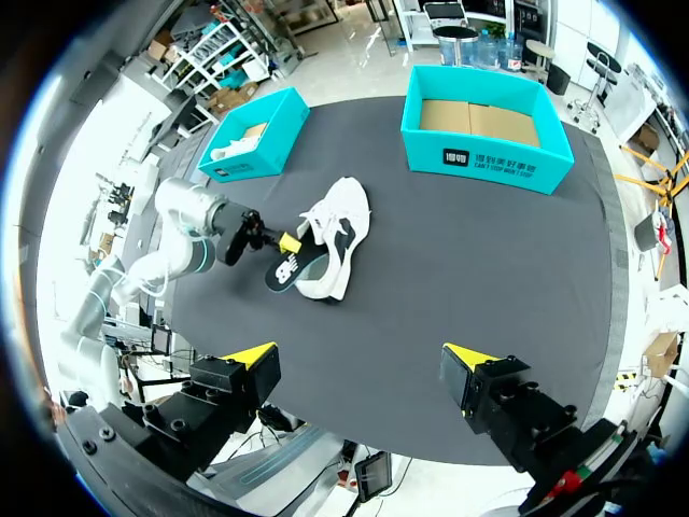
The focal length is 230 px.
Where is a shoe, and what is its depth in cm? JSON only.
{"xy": [338, 221], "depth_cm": 44.9}
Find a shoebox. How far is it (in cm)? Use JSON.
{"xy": [281, 110], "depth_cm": 55.6}
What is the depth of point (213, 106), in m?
2.483
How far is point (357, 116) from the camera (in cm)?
60.7
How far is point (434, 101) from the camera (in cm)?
52.9
